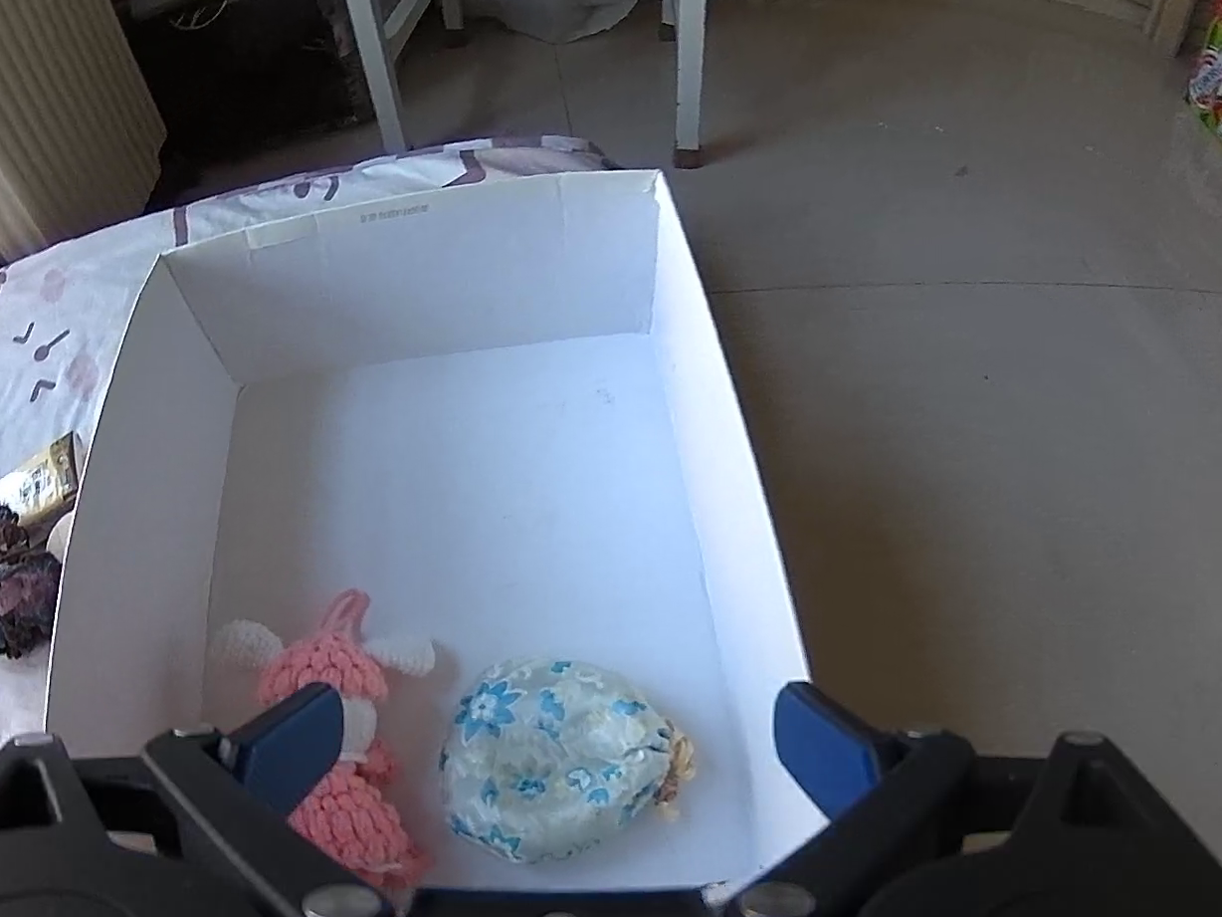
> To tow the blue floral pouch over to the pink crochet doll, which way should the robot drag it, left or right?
Left
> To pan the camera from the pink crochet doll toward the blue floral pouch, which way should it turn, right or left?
Right
